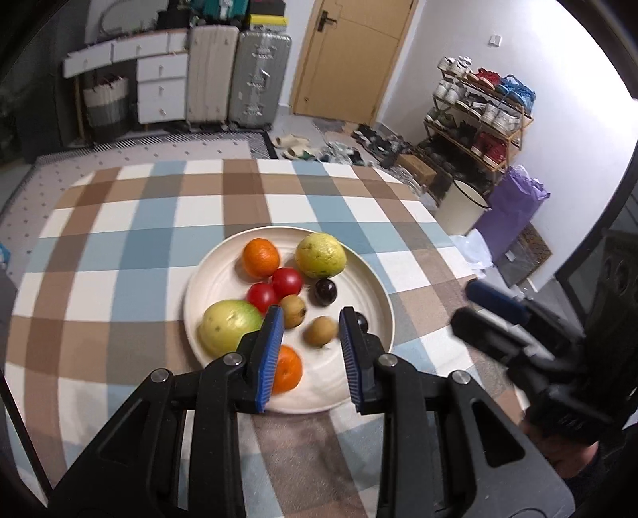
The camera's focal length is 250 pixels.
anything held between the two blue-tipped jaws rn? No, nothing
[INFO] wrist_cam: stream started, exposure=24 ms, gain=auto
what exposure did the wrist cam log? 24 ms
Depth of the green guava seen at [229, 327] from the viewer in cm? 16.2 cm
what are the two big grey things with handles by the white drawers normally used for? Packing clothes for travel
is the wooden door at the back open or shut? Shut
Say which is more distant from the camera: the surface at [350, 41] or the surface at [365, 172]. The surface at [350, 41]
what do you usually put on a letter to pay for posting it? A postage stamp
